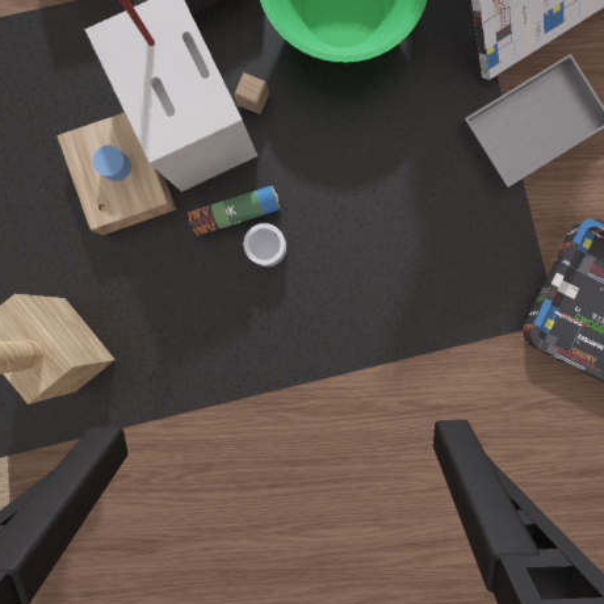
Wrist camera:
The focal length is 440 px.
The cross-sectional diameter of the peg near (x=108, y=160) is 2.2cm.
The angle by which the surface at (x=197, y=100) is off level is 0 deg.
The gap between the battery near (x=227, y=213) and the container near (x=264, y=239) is 0.8cm.
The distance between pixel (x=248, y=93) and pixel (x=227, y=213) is 8.9cm.
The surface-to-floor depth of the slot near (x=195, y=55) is 0.7cm.
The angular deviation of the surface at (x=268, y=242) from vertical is 89 deg.
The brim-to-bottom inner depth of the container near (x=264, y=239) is 1.2cm.
